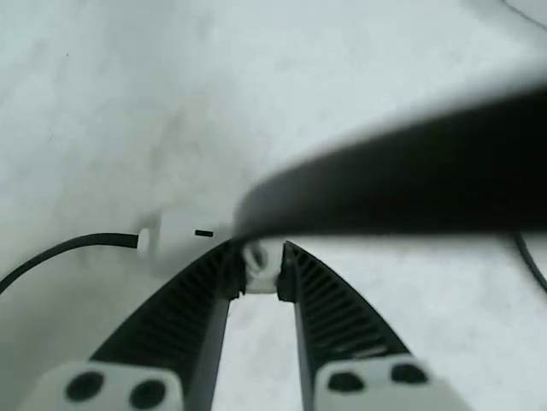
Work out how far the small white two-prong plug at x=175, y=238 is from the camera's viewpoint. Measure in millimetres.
It's about 161 millimetres away.
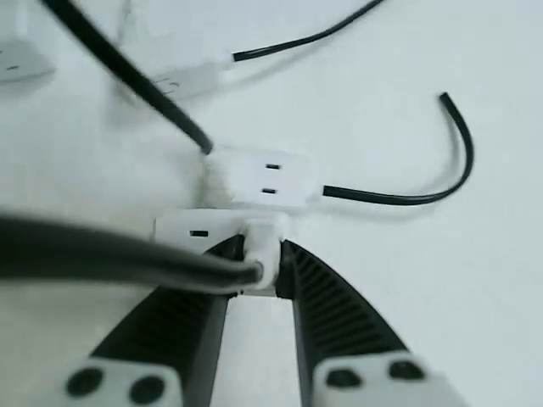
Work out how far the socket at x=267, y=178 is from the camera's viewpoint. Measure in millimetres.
It's about 180 millimetres away.
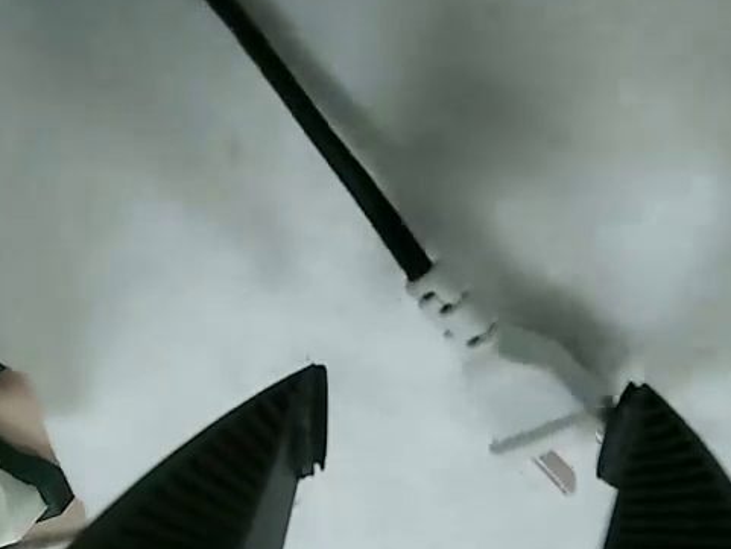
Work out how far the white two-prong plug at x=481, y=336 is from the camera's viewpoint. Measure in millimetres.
It's about 126 millimetres away.
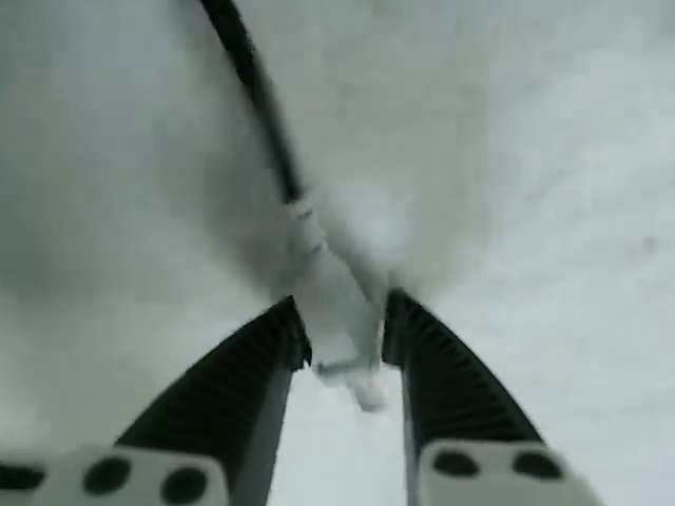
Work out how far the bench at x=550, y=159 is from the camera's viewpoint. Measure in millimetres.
It's about 108 millimetres away.
